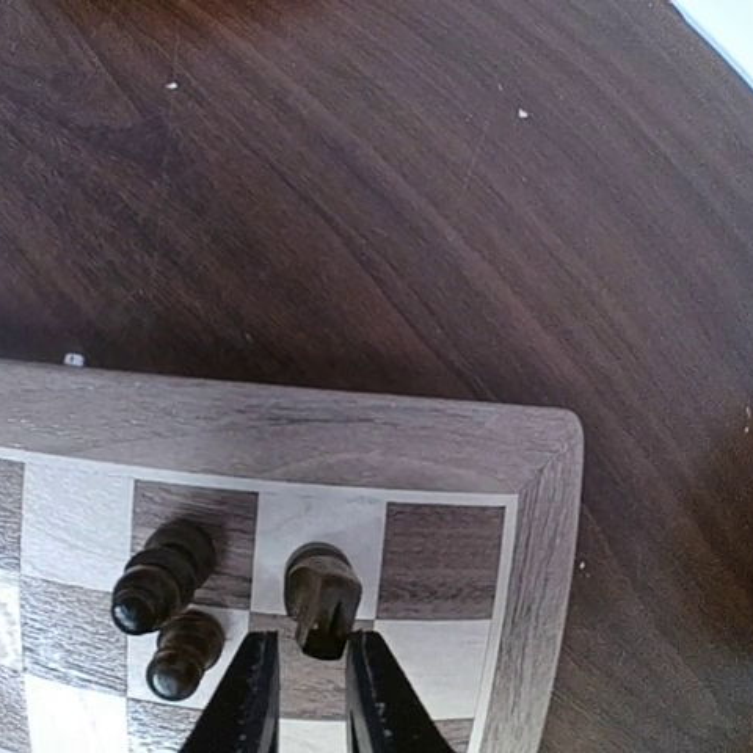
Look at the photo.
### What's the sideways correction so the jaws line up with the dark pawn located at [190, 642] (inches)? Reply in plain English.
Roughly 1.1 inches to the left.

### Along the tool's pointing axis, how far past the tip is the corner square located at [441, 548] (inches)? Reply in plain English.
1.3 inches in the pointing direction.

### Report the distance the dark pawn located at [190, 642] lies ahead of the fingertips along the gripper's heading. Answer in inches. Reply in plain English.
Estimated 0.4 inches.

### Does the corner square located at [441, 548] lie left or right of the jaws? Reply in plain English.
My answer: right.

